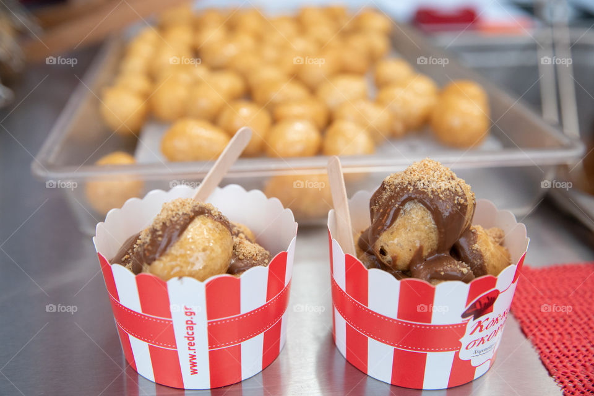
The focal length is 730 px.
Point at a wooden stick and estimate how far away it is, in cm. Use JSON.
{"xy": [341, 206], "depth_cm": 34.4}
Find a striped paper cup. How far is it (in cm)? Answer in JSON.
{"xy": [195, 307], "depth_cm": 30.9}
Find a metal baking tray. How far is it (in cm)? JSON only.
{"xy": [481, 165], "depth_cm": 43.3}
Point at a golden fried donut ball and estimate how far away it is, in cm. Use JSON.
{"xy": [200, 249], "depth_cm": 31.0}
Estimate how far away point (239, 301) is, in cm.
31.6
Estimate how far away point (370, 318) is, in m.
0.326
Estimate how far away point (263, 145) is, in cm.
47.8
